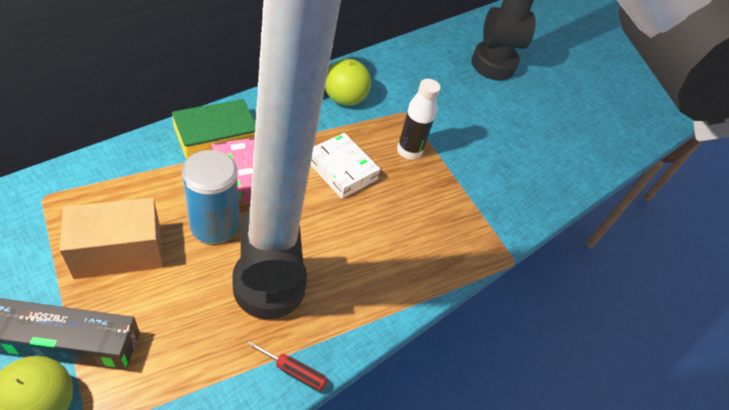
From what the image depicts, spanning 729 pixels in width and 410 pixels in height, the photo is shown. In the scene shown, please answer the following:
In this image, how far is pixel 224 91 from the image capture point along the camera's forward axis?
4.174ft

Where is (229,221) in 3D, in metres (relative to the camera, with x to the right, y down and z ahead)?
(-0.177, 0.022, 0.727)

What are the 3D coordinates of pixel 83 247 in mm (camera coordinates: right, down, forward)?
(-328, 50, 647)

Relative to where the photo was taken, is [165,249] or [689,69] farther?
[165,249]

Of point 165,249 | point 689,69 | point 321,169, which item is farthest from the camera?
point 321,169

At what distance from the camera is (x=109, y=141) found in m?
0.83

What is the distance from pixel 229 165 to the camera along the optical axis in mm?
684

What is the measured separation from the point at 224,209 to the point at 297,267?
5.64 inches

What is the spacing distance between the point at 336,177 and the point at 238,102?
209 millimetres

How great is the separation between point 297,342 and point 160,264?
0.20 m

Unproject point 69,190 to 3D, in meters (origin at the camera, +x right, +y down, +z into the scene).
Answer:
(-0.409, -0.020, 0.769)

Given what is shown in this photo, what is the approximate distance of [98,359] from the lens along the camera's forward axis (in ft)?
2.01

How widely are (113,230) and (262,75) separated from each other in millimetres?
343

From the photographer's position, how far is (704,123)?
18.71 inches

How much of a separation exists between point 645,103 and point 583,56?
165 mm

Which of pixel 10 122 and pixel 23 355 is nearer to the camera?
pixel 23 355

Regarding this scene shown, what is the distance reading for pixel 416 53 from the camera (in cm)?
109.8

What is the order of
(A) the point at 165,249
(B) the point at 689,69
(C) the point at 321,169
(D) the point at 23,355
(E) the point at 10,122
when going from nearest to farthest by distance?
(B) the point at 689,69, (D) the point at 23,355, (A) the point at 165,249, (C) the point at 321,169, (E) the point at 10,122

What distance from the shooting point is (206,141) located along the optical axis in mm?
827

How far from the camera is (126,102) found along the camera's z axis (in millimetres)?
1120

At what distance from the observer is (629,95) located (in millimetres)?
1123

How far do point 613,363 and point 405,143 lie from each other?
1142mm

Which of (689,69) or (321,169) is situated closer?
(689,69)
